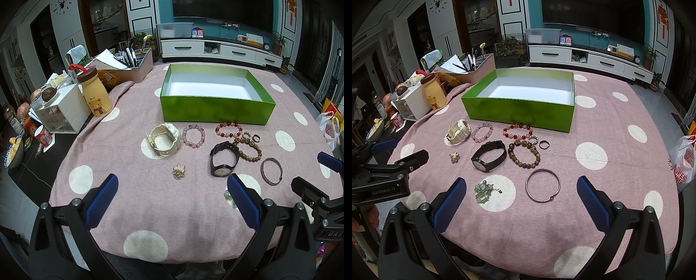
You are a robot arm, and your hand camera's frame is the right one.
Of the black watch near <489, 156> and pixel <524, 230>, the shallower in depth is pixel <524, 230>.
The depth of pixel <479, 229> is 0.170 m.
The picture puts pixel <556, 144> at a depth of 0.270 m.
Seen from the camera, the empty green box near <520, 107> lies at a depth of 0.276 m.
